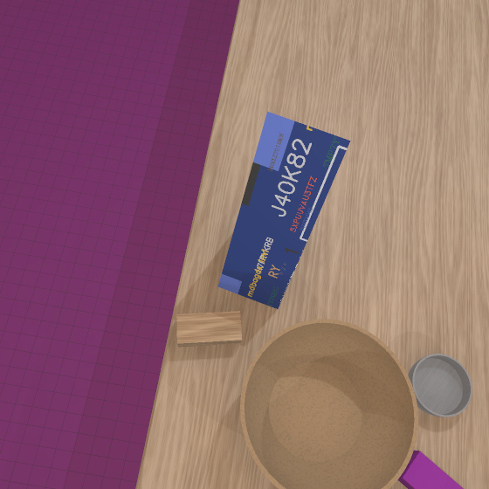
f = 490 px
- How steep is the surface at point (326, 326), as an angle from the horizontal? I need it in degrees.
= 77
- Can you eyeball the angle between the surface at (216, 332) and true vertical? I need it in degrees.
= 90
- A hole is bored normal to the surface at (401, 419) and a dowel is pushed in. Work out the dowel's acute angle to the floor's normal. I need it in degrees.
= 71
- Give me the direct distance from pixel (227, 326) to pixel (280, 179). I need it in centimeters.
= 15.3
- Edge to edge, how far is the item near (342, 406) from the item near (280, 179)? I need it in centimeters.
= 4.5
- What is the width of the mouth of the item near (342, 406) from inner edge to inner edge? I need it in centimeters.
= 14.0
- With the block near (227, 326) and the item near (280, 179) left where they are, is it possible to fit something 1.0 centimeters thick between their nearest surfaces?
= Yes
